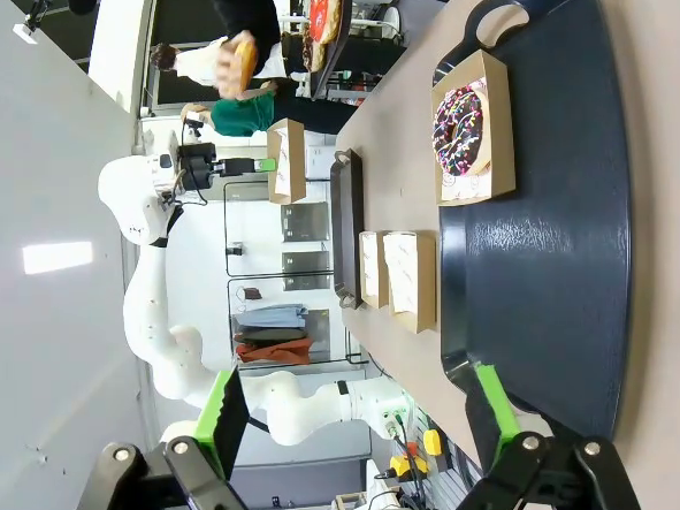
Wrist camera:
Can you measure point (44, 362) to point (39, 322), in centimeters? A rough figure will do. Return JSON. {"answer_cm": 27}
Tell me the distance between the camera and point (312, 321). (Unit: centimeters) A rough figure will do. Return JSON. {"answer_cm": 468}
From where the camera stands, is point (342, 405) or point (642, 60) closer? Return JSON. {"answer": "point (642, 60)"}
nearer the camera? point (70, 116) or point (44, 362)
Return JSON. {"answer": "point (44, 362)"}
Work out whether point (108, 461) or point (39, 322) is the more distant one. Return JSON. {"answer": "point (39, 322)"}
